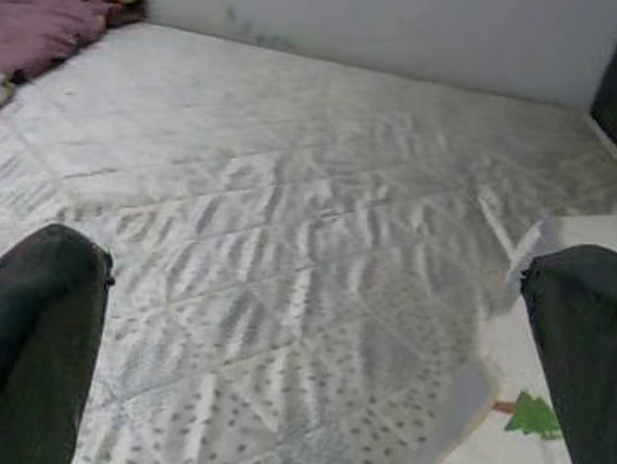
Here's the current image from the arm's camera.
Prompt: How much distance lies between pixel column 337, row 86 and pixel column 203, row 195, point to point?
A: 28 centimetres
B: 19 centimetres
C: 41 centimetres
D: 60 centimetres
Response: D: 60 centimetres

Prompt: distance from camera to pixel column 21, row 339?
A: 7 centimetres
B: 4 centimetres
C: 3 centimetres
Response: A: 7 centimetres

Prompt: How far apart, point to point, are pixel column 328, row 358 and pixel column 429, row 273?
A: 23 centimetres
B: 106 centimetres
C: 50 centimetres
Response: A: 23 centimetres

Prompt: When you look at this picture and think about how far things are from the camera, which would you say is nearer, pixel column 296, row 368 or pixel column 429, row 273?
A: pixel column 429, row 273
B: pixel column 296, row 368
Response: B: pixel column 296, row 368

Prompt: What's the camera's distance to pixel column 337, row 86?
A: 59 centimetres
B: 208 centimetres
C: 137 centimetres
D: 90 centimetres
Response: C: 137 centimetres

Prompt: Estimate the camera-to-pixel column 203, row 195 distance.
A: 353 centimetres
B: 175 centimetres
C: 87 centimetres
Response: C: 87 centimetres

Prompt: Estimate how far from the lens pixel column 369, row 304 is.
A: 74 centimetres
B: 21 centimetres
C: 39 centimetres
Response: A: 74 centimetres

